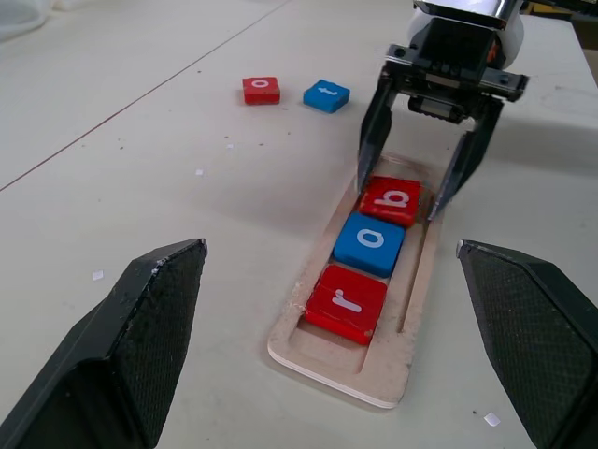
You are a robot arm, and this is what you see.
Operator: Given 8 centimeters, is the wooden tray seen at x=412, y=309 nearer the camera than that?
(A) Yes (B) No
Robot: B
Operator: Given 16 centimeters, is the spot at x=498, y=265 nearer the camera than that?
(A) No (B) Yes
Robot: B
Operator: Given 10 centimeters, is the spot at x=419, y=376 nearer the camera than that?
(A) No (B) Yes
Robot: A
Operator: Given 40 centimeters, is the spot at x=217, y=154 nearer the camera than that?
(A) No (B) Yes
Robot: B
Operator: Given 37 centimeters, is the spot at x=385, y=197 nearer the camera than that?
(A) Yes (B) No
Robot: A
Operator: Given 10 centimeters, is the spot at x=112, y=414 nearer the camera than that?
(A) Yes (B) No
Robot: A
